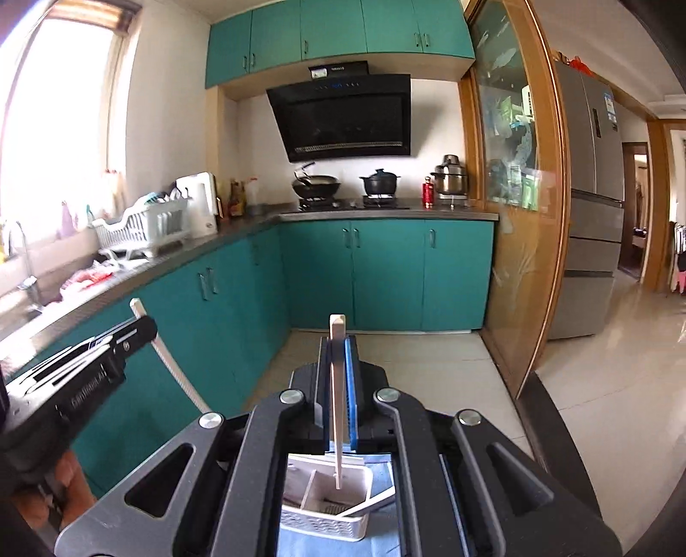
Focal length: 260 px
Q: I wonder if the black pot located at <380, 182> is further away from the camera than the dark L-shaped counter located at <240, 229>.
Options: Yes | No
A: Yes
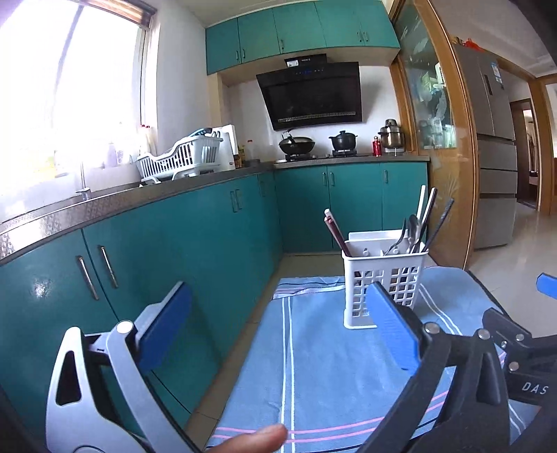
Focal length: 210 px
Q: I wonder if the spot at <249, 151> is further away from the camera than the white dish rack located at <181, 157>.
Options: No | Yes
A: Yes
